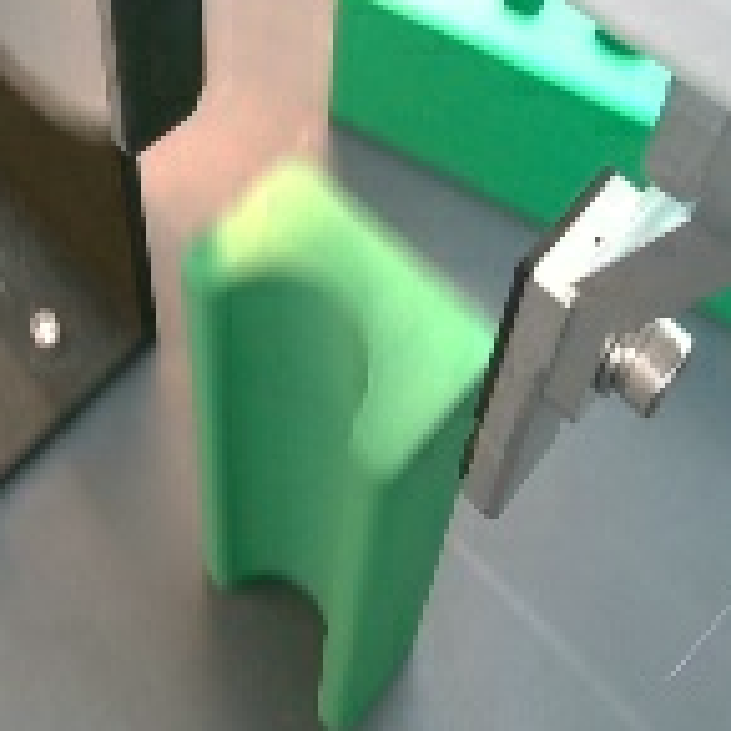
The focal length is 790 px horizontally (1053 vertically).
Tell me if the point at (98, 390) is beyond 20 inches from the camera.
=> No.
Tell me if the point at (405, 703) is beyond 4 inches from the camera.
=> Yes.
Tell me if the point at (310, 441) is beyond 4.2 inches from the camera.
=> Yes.
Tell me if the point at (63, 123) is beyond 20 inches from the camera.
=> No.
